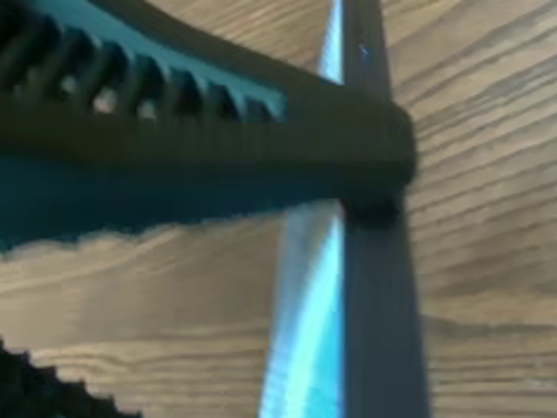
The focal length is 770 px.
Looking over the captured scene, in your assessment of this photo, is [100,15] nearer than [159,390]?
Yes

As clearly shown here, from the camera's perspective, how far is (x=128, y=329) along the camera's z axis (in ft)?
1.375

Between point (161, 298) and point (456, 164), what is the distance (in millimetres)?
179

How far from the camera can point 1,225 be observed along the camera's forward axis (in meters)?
0.072

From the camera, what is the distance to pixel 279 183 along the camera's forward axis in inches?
3.22

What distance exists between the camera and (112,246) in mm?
440

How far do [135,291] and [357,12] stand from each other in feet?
1.009

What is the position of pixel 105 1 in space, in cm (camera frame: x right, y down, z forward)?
(-2.1, -2.6, 9.4)

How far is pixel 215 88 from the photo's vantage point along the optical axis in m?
0.090

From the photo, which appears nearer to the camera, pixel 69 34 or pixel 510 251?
pixel 69 34

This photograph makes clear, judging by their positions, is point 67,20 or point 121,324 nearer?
point 67,20

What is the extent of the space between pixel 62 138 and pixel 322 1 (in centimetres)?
30.5

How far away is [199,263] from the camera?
0.390 m

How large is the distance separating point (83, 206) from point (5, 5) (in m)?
0.037

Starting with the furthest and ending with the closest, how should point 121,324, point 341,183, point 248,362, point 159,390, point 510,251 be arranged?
point 121,324
point 159,390
point 248,362
point 510,251
point 341,183

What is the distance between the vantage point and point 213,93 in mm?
89

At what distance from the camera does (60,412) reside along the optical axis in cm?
14.7

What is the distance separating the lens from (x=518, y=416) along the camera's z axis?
0.272 metres

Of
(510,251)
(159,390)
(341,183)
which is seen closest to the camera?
(341,183)

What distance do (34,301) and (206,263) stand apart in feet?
0.514

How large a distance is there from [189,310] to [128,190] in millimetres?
321

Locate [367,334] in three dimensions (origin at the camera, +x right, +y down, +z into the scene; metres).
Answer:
(0.009, 0.012, 0.075)

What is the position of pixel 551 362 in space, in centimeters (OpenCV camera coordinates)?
(9.5, 5.4, 26.7)
